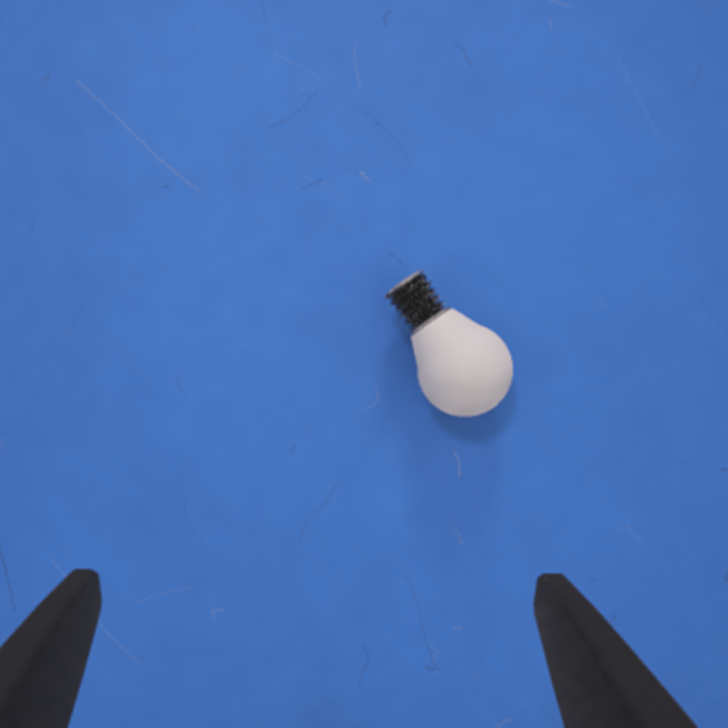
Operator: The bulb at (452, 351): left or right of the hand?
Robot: My answer: right.
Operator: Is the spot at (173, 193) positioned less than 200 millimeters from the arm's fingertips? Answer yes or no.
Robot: Yes.
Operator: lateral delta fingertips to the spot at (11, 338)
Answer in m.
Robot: About 0.096 meters to the left.
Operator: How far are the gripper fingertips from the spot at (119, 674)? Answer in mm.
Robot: The gap is 145 millimeters.
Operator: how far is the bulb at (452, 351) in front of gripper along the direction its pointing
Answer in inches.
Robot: Roughly 3.8 inches ahead of the tips.
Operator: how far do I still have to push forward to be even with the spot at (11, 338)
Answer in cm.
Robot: Approx. 12.9 centimeters.
